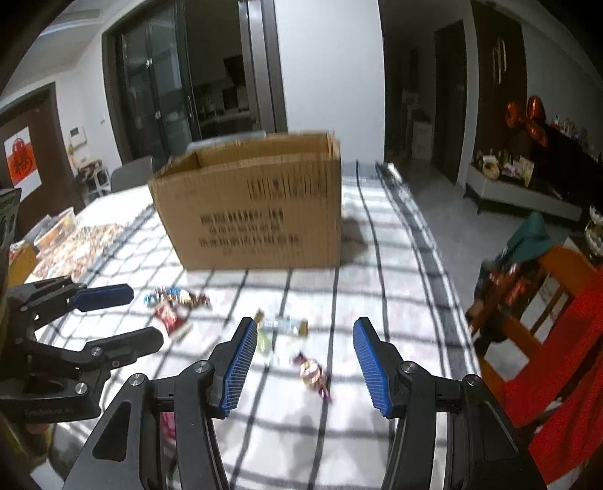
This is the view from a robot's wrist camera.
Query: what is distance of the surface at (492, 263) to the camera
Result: 35.3 cm or so.
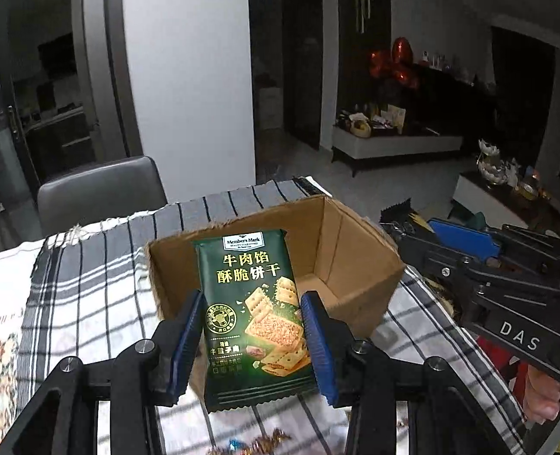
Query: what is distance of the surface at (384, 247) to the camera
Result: 27.4 cm or so.
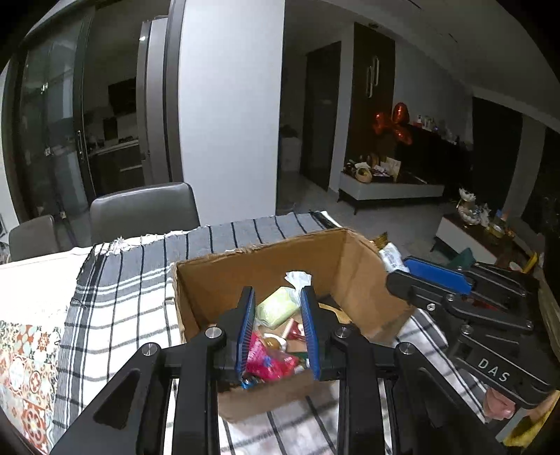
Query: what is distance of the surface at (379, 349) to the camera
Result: 7.0 cm or so.
